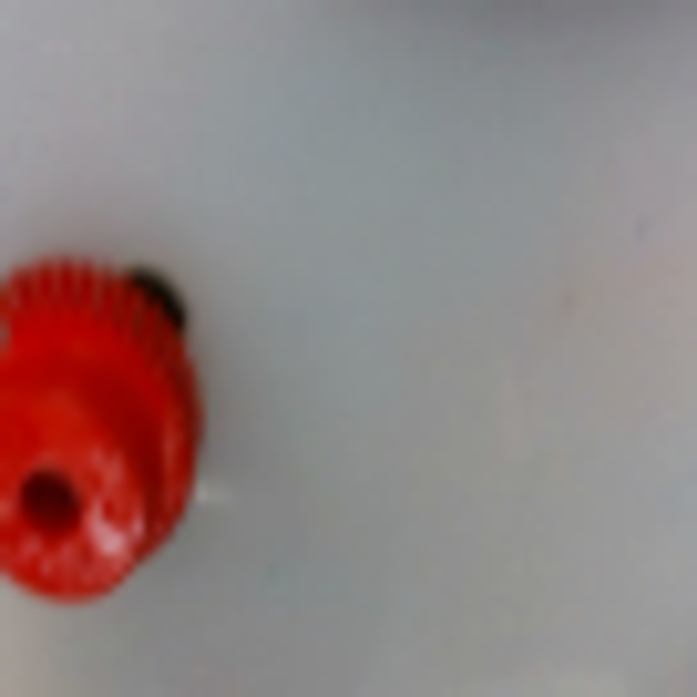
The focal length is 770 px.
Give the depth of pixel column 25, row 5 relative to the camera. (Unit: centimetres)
31.3 centimetres
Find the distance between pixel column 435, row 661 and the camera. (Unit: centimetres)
39.7 centimetres
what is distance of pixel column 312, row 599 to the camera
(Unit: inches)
15.3 inches
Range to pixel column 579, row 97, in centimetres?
30.8 centimetres
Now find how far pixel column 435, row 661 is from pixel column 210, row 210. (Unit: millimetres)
263 millimetres
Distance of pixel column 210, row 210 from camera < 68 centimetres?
yes
